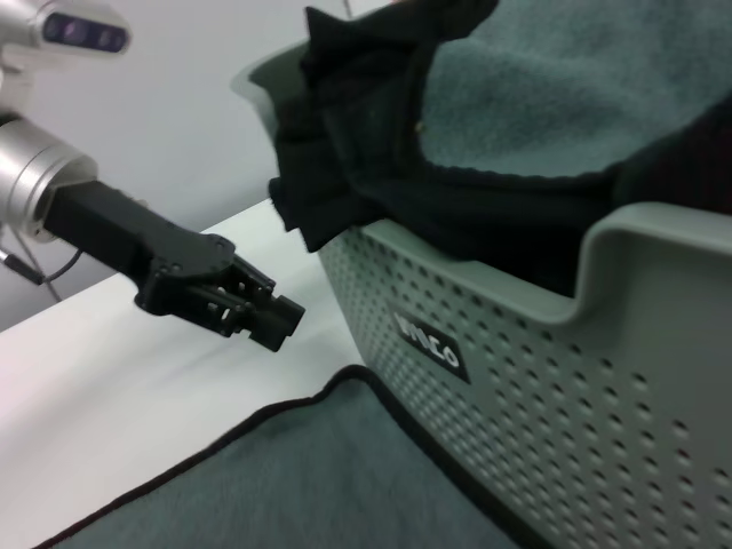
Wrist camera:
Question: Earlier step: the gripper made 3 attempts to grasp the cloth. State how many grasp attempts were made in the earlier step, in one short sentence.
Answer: The gripper made 3 grasp attempts.

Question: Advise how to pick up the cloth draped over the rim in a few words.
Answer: Pinch a loose fold and lift gently.

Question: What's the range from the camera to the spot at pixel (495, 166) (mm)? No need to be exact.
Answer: 230 mm.

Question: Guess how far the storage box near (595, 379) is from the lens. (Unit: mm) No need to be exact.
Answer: 195 mm.

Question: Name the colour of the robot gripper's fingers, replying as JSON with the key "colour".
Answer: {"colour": "black"}

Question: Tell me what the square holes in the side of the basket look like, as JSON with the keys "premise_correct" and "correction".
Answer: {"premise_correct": false, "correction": "The holes in the side of the basket are rounded, not square."}

